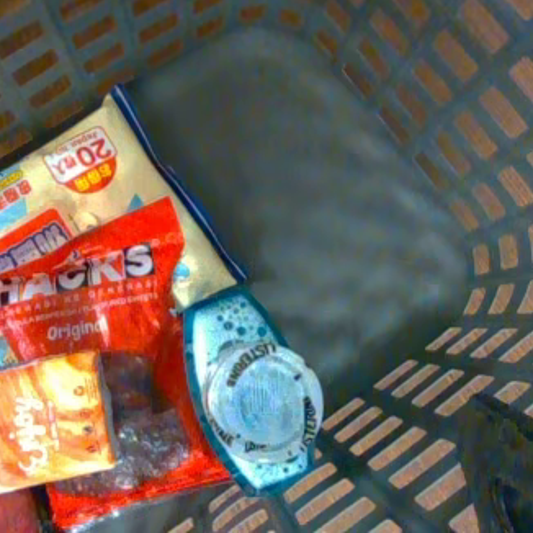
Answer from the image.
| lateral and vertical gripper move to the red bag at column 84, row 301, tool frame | Left: 6 cm, then down: 7 cm. |
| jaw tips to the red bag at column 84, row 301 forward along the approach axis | 15 cm. |
